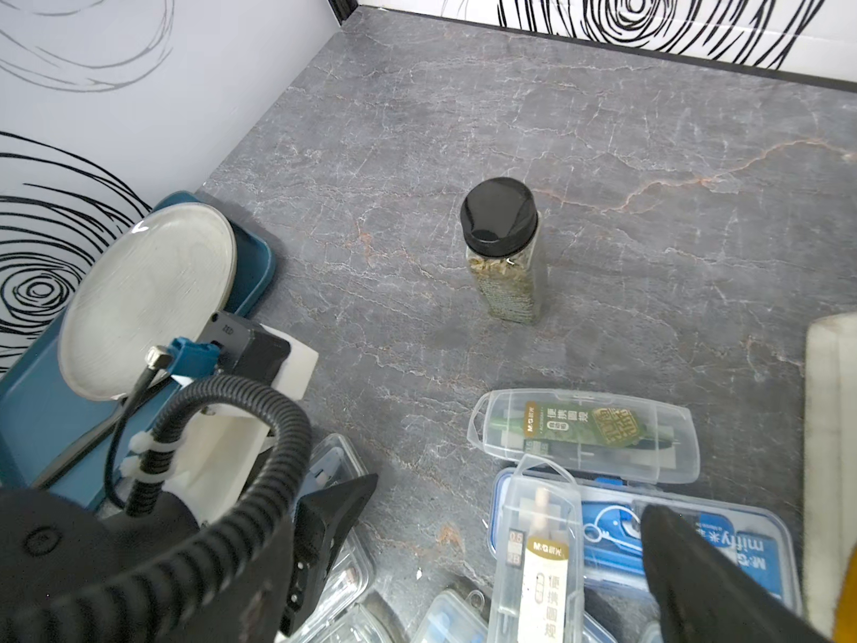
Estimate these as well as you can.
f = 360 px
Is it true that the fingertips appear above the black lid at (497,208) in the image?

no

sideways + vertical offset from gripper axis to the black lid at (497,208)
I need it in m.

right by 0.015 m, then up by 0.051 m

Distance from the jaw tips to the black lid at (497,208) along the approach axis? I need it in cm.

13.7 cm

